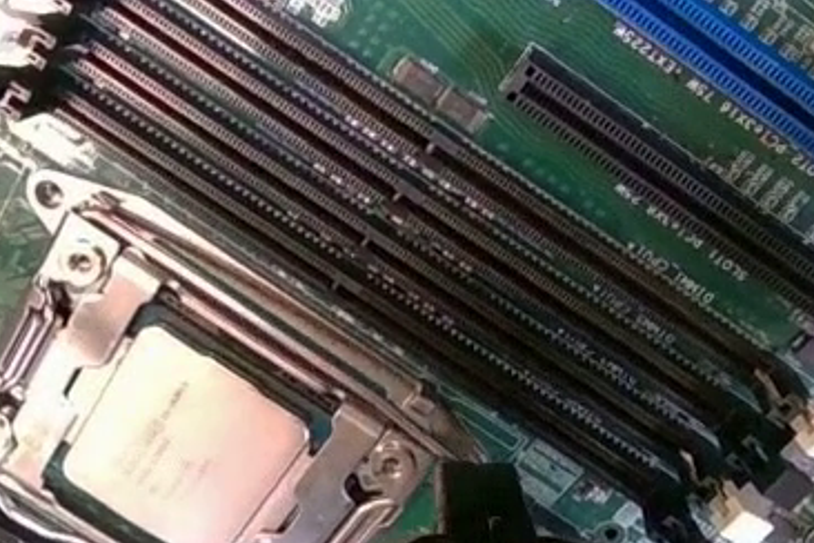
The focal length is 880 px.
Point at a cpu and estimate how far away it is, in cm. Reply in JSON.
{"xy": [179, 441], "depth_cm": 16.9}
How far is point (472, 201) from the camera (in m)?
0.151
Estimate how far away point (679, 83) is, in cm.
14.2
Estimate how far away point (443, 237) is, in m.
0.151
